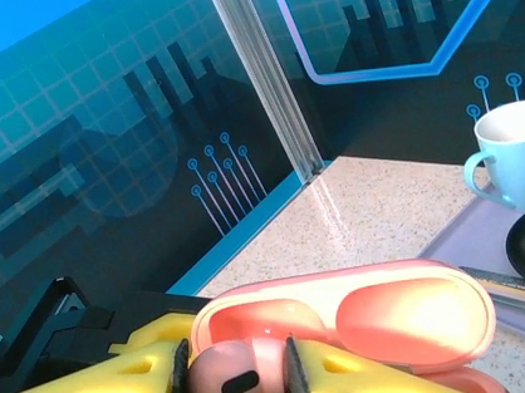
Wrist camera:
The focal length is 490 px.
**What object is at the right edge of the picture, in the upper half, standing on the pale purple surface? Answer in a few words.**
A light blue mug

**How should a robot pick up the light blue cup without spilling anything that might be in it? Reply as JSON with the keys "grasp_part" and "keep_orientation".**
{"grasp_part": "handle", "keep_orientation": "upright"}

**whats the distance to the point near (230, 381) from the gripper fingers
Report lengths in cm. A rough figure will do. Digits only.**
1

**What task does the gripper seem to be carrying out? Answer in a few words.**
Handling an open pink case

